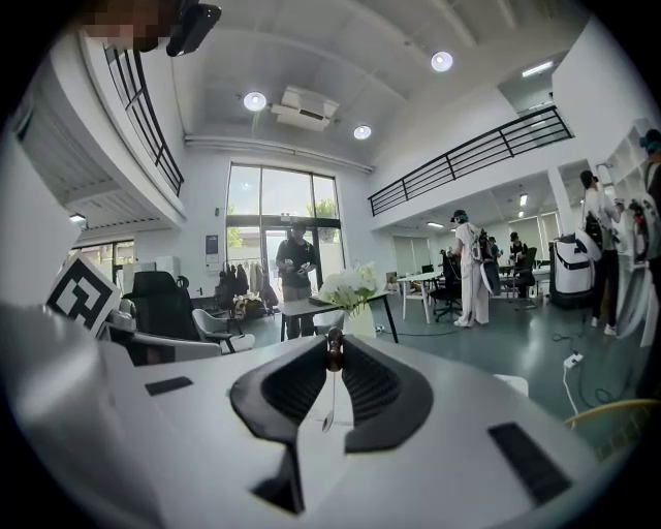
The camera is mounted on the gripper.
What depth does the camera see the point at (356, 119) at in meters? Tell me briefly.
I'd estimate 3.97m.

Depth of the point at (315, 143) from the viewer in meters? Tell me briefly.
It's 4.43m away.

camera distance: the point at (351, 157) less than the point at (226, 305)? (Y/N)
N.

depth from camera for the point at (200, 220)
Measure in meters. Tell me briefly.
Roughly 3.01m from the viewpoint.

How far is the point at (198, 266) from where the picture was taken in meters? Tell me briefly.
I'd say 2.90m.

